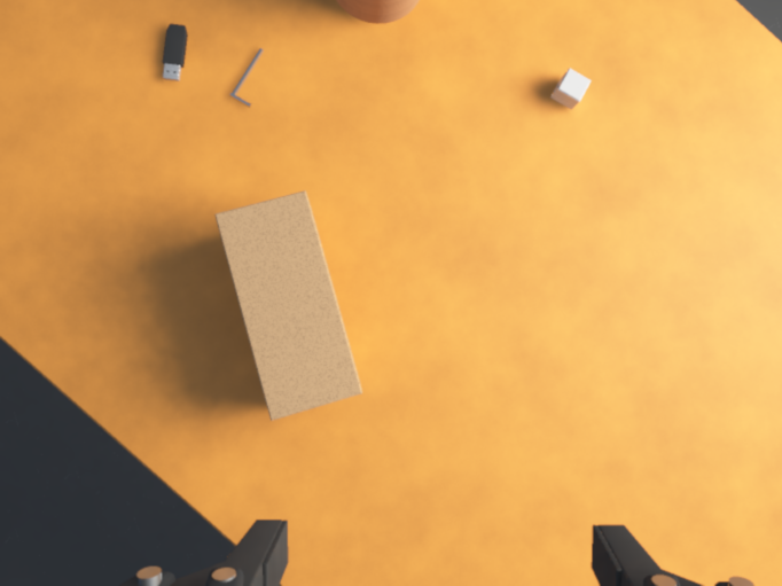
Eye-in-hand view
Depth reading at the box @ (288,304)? about 44.5 cm
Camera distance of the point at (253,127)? about 52.9 cm
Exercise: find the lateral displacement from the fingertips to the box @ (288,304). left: 9.8 cm
